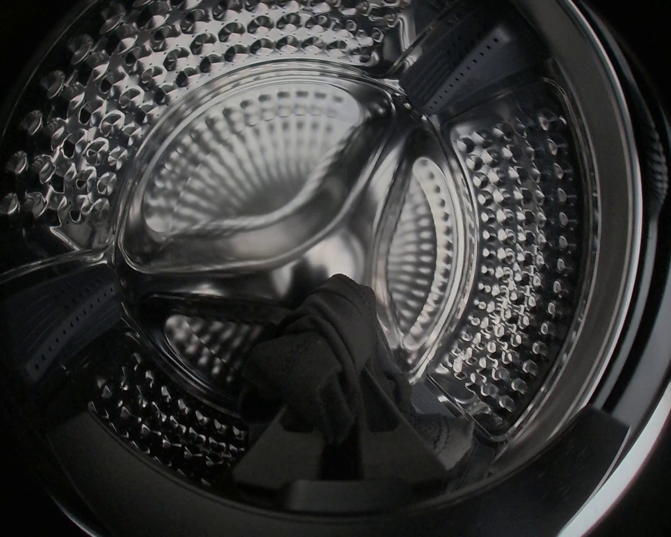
The distance from the camera to the spot at x=463, y=299 is 26.8 cm.
The distance between the lens and the spot at x=475, y=258 is 25.2 cm.
The distance from the camera to the spot at x=260, y=248 is 15.5 cm.
The spot at x=359, y=127 lies at roughly 18.0 cm from the camera.
Between the spot at x=173, y=297 and the spot at x=461, y=320, the one that comes first in depth is the spot at x=173, y=297.
Measured point to point, the spot at x=461, y=320 and the spot at x=475, y=258 are 10.6 cm apart.
Measured from the camera, the spot at x=404, y=334 is 25.7 cm away.
The estimated distance from the spot at x=404, y=334 to the spot at x=173, y=297 is 30.8 cm.
